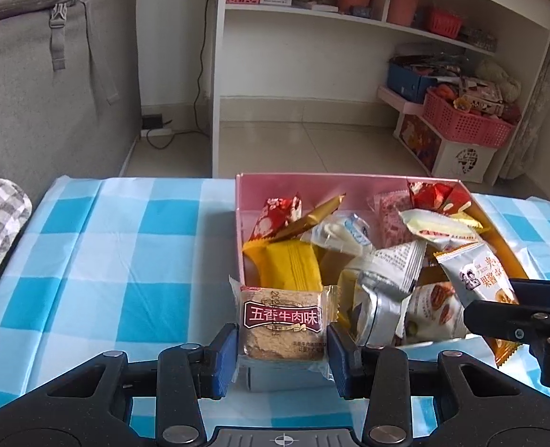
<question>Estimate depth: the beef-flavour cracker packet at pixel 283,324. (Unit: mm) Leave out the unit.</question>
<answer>144</answer>
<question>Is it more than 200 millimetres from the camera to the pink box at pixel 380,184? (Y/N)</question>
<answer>Y</answer>
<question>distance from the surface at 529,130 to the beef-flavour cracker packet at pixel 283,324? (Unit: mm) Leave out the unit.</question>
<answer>1225</answer>
